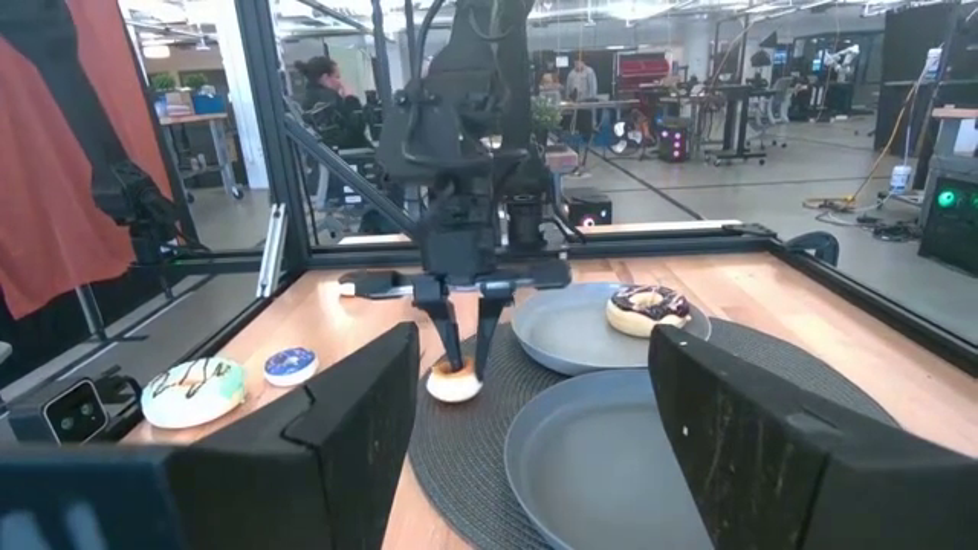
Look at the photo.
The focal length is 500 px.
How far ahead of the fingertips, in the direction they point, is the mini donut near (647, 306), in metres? Roughly 0.367 m
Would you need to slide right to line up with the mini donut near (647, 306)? Yes
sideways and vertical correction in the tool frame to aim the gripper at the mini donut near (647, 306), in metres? Right: 0.152 m and down: 0.152 m
